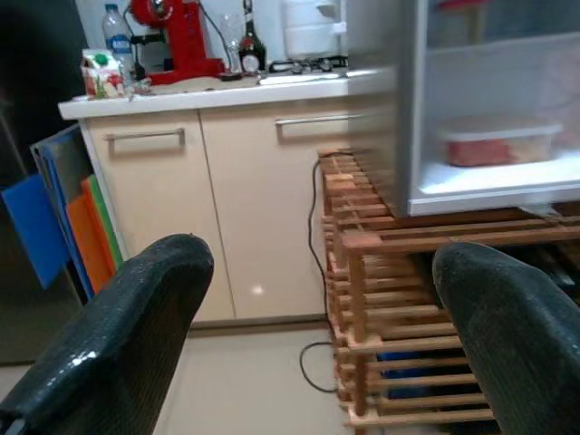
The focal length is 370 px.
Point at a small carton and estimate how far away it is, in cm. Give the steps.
Position in the image: (101, 72)
Edge pixels: (97, 50), (106, 98)
Apparent size = √((106 - 97)² + (98 - 50)²) = 49 px
True size ≈ 11.1 cm
Distance = focal length × true size / apparent size = 370 × 11.1 / 49 = 83.8 cm
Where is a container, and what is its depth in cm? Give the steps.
Position in the image: (482, 140)
Edge pixels: (444, 143), (553, 136)
Apparent size = √((553 - 444)² + (143 - 136)²) = 109 px
True size ≈ 17.1 cm
Distance = focal length × true size / apparent size = 370 × 17.1 / 109 = 58.0 cm
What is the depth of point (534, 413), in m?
0.064
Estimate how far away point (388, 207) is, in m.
0.597
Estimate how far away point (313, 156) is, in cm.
94.4
